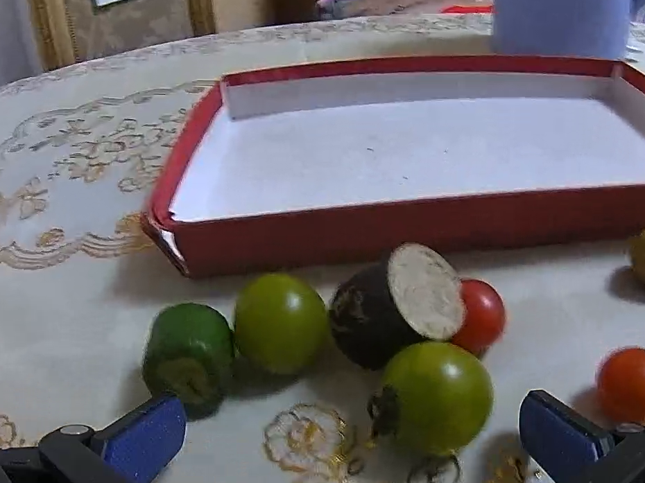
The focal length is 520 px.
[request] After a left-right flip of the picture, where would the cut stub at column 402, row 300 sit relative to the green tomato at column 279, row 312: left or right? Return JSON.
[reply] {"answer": "left"}
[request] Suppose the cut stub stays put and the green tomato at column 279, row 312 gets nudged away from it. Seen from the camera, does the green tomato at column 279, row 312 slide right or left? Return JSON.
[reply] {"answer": "left"}
